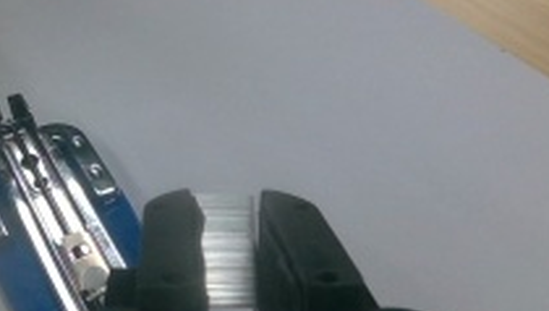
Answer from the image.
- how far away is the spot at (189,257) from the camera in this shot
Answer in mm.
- 81 millimetres
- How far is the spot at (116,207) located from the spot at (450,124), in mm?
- 157 millimetres
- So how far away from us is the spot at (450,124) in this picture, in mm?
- 275 millimetres
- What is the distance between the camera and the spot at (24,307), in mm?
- 177 millimetres
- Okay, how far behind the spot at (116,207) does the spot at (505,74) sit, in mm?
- 98 millimetres
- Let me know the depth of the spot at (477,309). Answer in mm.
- 212 millimetres
